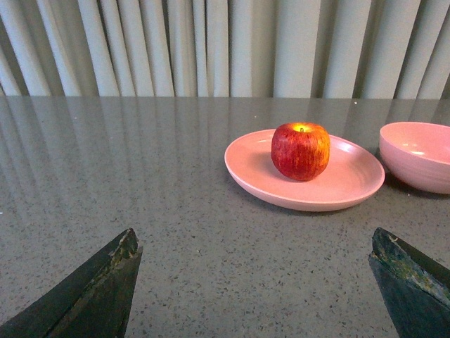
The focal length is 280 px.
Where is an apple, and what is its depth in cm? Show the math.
Pixel: (300, 144)
Opposite edges: (271, 151), (329, 151)
Size in pixels = 329 - 271 = 58 px
True size ≈ 6.7 cm
Depth = focal length × true size / size in pixels = 280 × 6.7 / 58 = 32.3 cm
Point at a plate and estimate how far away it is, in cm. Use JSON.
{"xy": [352, 177], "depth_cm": 35.3}
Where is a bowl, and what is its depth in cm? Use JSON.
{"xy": [427, 170], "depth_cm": 29.9}
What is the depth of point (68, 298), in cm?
6.6
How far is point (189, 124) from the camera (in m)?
0.544
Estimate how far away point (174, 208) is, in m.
0.310
